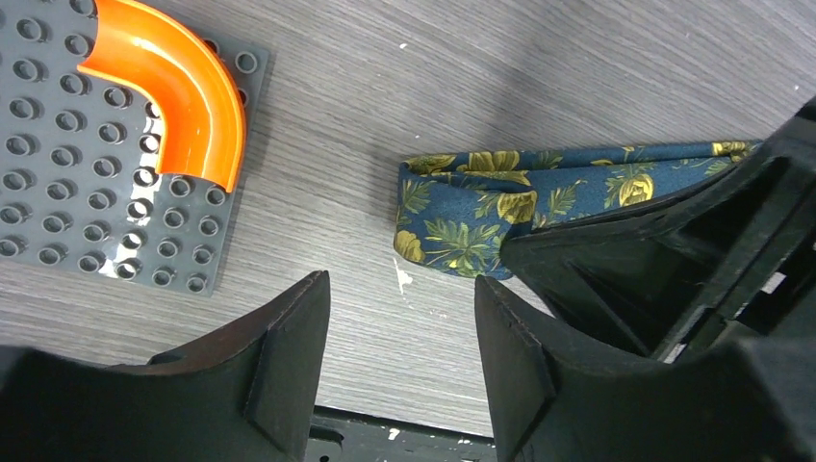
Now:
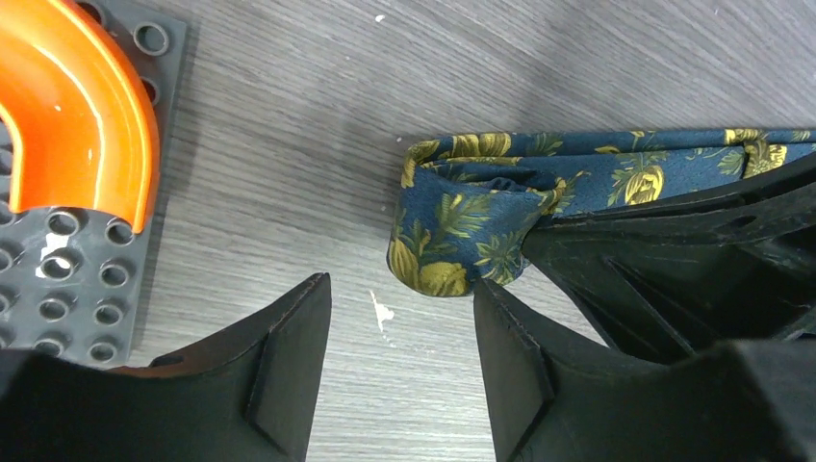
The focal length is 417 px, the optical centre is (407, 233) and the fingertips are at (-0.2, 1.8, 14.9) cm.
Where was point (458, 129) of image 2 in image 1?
[465, 130]
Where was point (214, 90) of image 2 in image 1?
[283, 98]
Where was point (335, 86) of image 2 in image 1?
[369, 95]
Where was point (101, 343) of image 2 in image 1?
[196, 277]
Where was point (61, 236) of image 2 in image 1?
[177, 196]
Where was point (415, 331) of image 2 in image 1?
[430, 296]
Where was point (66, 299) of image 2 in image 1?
[176, 243]
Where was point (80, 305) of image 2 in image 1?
[184, 248]
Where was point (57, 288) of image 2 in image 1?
[171, 234]
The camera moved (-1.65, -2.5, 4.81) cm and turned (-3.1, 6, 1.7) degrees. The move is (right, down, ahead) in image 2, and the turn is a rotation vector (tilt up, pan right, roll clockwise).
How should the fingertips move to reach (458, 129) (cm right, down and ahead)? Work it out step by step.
Same point in image 1: (465, 130)
Lens distortion: small
With the camera's turn undone = (465, 130) rotated by (3.1, -6, -1.7) degrees = (418, 106)
Parallax in x = 418 - 458 = -40 px
Pixels from centre = 418 - 407 = 11 px
Depth = (focal length × move right - pixels from centre × move ahead) / parallax = (417 × (-1.65) - 11 × 4.81) / (-40) = (-688.05 - 52.91) / (-40) = -740.96 / (-40) = 18.5 cm
Right of the camera = (x - centre x) × depth / focal length = (458 - 407) × 18.5 / 417 = 2.3 cm
Down from the camera = (y - centre y) × depth / focal length = (129 - 233) × 18.5 / 417 = -4.6 cm
From the fingertips = (right, down, depth) - fingertips = (2.3, -4.6, 18.5) - (-0.2, 1.8, 14.9) = (2.5, -6.4, 3.6) cm
Between the fingers? no
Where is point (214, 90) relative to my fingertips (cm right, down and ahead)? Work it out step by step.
Same point in image 1: (283, 98)
Lens distortion: small
With the camera's turn undone = (283, 98) rotated by (3.1, -6, -1.7) degrees = (226, 71)
Parallax in y = 71 - 90 = -19 px
Pixels from centre = 71 - 233 = -162 px
Depth = (focal length × move down - pixels from centre × move ahead) / parallax = (417 × (-2.5) - (-162) × 4.81) / (-19) = (-1042.5 - (-779.22)) / (-19) = -263.28 / (-19) = 13.9 cm
Right of the camera = (x - centre x) × depth / focal length = (214 - 407) × 13.9 / 417 = -6.4 cm
Down from the camera = (y - centre y) × depth / focal length = (90 - 233) × 13.9 / 417 = -4.8 cm
From the fingertips = (right, down, depth) - fingertips = (-6.4, -4.8, 13.9) - (-0.2, 1.8, 14.9) = (-6.2, -6.6, -1.0) cm
Between the fingers? no
